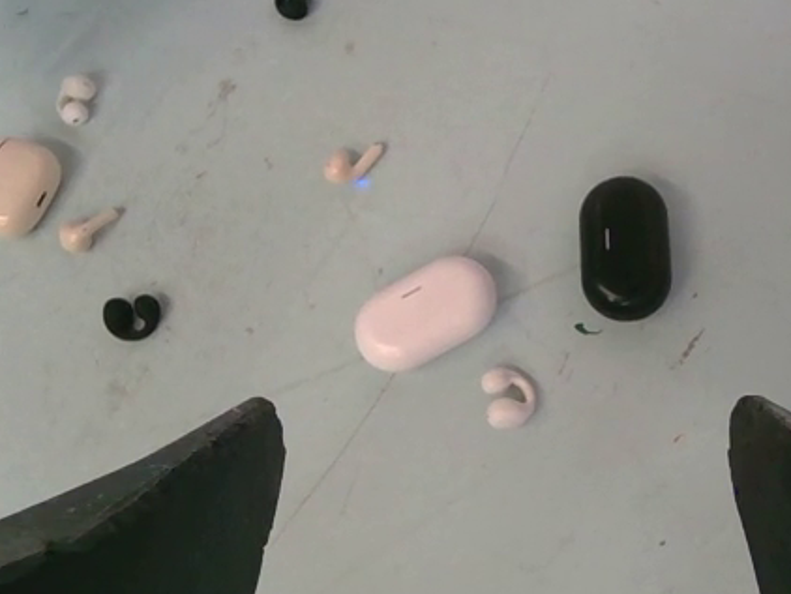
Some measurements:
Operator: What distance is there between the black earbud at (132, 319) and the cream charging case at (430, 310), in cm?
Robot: 15.8 cm
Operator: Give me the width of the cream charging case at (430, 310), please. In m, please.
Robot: 0.038 m
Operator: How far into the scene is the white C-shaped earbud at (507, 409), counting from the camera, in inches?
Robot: 13.8 in
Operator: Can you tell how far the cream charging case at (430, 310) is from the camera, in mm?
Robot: 355 mm
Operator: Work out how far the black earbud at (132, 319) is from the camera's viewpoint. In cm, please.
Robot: 39.8 cm
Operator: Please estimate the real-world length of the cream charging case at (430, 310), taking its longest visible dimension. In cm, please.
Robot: 6.7 cm
